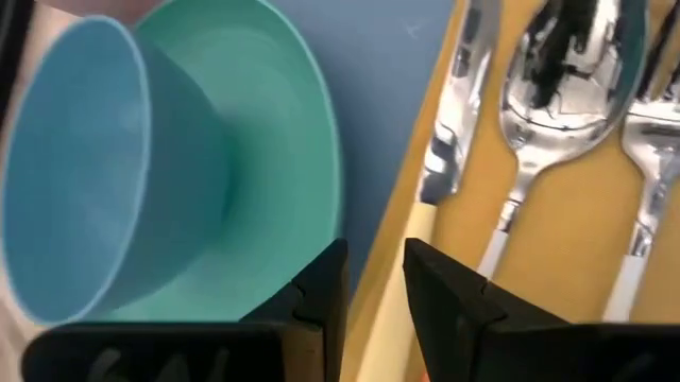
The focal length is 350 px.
From the viewpoint of this photo, the knife at <458, 79> is 14.8 centimetres away.
The fork at <649, 138> sits 11.2 centimetres from the camera.
Of the two, the spoon at <553, 86> and the spot at <448, 165>, the farther is the spot at <448, 165>.
Of the spot at <438, 240> and the spot at <79, 91>, the one farther from the camera is the spot at <79, 91>.
Comparing how far the spot at <154, 124> and the spot at <483, 325> are from the camera, the farther is the spot at <154, 124>.
Compared with the spot at <404, 202>, the spot at <74, 133> is farther from the lens by 5.5 centimetres.
In the real scene, the fork at <649, 138> and the spoon at <553, 86> are separated by 3.5 centimetres, point to point.
Between the spot at <448, 165> and the knife at <458, 79>, the distance is 3.8 centimetres.
